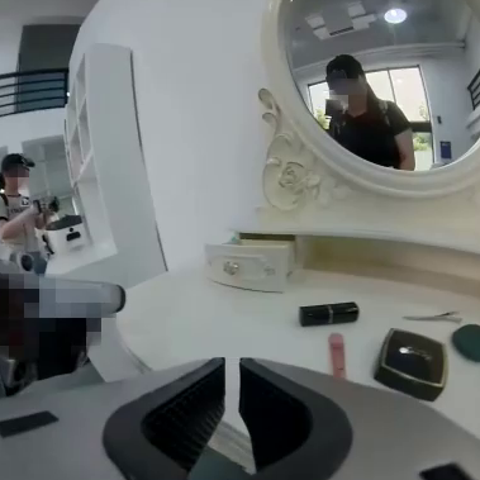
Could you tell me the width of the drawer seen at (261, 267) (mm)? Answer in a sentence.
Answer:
The real width of the drawer seen at (261, 267) is roughly 75 millimeters.
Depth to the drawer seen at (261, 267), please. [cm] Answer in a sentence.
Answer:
Looking through the camera, the drawer seen at (261, 267) is about 30.3 centimeters away.
